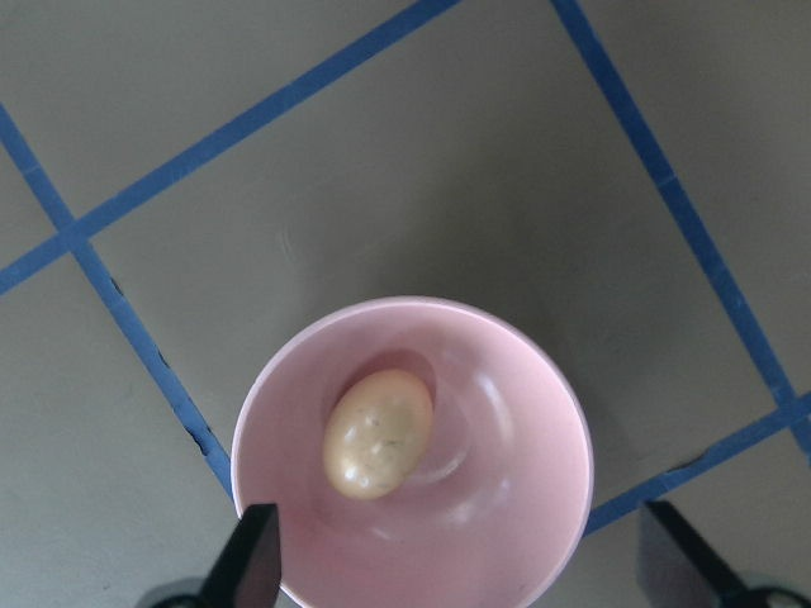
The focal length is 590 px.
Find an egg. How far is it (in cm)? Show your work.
Location: (376, 433)
Endpoints: (356, 498), (399, 368)
Span in pixels = sqrt((399 - 356)^2 + (498 - 368)^2) = 137 px
Real span: about 5.7 cm
Depth = focal length * real span / span in pixels = 590 * 5.7 / 137 = 24.5 cm
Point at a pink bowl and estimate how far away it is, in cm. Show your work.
Location: (520, 379)
Endpoints: (232, 452), (592, 452)
Span in pixels = 592 - 232 = 360 px
Real span: about 13.4 cm
Depth = focal length * real span / span in pixels = 590 * 13.4 / 360 = 22.0 cm
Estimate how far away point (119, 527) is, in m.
0.281
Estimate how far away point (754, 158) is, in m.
0.254
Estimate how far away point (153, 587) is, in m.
0.284
